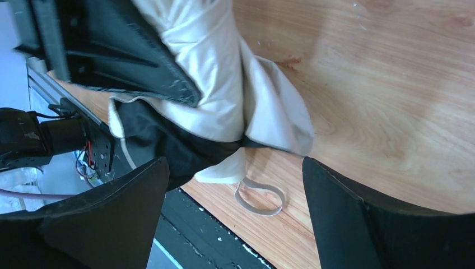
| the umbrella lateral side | Right. |
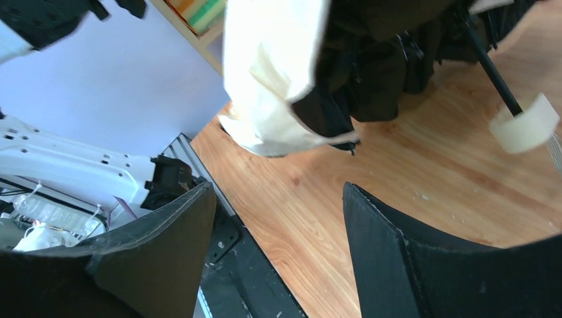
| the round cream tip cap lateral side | Right. |
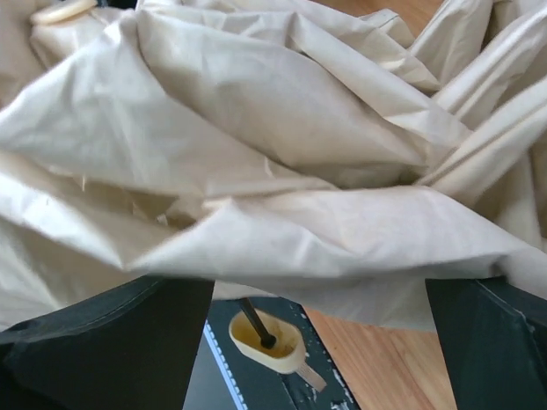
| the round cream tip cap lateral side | Left. |
